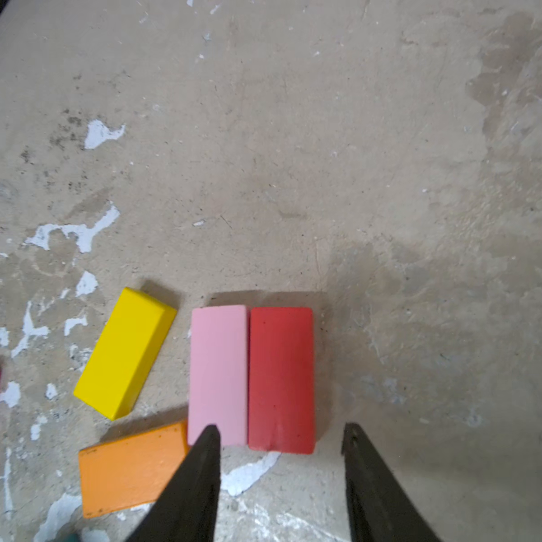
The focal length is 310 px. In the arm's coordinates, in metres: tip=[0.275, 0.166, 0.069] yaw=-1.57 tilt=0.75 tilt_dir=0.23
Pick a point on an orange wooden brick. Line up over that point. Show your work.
Orange wooden brick: at (128, 467)
Spot straight below the gripper: (295, 417)
Error right in the picture ≈ -0.082 m
Error up in the picture ≈ -0.024 m
Picture right, in the arm's axes = (cos(yaw), sin(yaw)) = (cos(-1.57), sin(-1.57)) = (0.001, -1.000)
Picture up, in the arm's axes = (-sin(yaw), cos(yaw)) = (1.000, 0.001)
Move = error right × picture right + error up × picture up = -0.082 × (0.001, -1.000) + (-0.024) × (1.000, 0.001) = (-0.024, 0.082) m
New position = tip + move = (0.275, 0.166) + (-0.024, 0.082) = (0.251, 0.248) m
Length of the move = √((-0.024)² + 0.082²) = 0.085 m
Already lined up (within 0.02 m)? 0.085 ≥ 0.02, so no
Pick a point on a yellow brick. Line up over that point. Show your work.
Yellow brick: at (110, 385)
Spot straight below the gripper: (295, 417)
Error right in the picture ≈ -0.096 m
Error up in the picture ≈ 0.011 m
Picture right, in the arm's axes = (cos(yaw), sin(yaw)) = (cos(-1.57), sin(-1.57)) = (0.001, -1.000)
Picture up, in the arm's axes = (-sin(yaw), cos(yaw)) = (1.000, 0.001)
Move = error right × picture right + error up × picture up = -0.096 × (0.001, -1.000) + 0.011 × (1.000, 0.001) = (0.011, 0.096) m
New position = tip + move = (0.275, 0.166) + (0.011, 0.096) = (0.286, 0.262) m
Length of the move = √(0.011² + 0.096²) = 0.097 m
Already lined up (within 0.02 m)? 0.097 ≥ 0.02, so no
